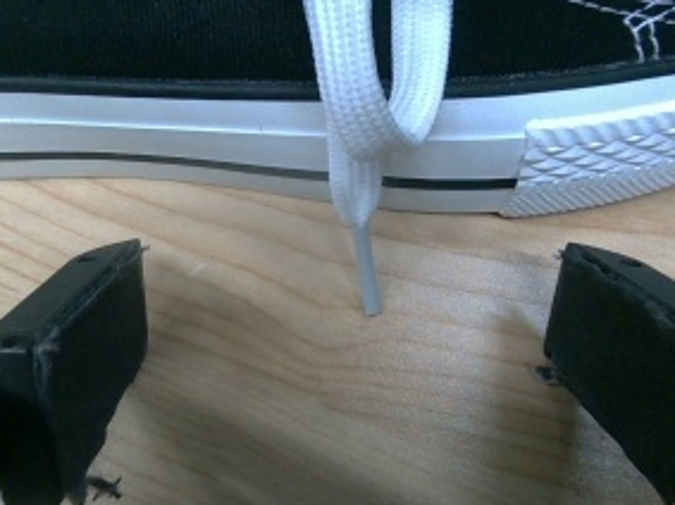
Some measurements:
**I'd like the distance from the camera to point (67, 484). Measure in centimetres. Just the number.**
6.3

**What depth would a depth sensor at the camera report for point (220, 101) in centimetres? Just the number.**
9.3

**camera to point (468, 415) distance pls
Measure in centimetres. Just the number.**
9.9

**Depth-wise, which is further back, point (285, 225) or point (509, 496)?**
point (285, 225)

**i need the depth for point (234, 234)
Measure in centimetres. Just the number.**
11.4

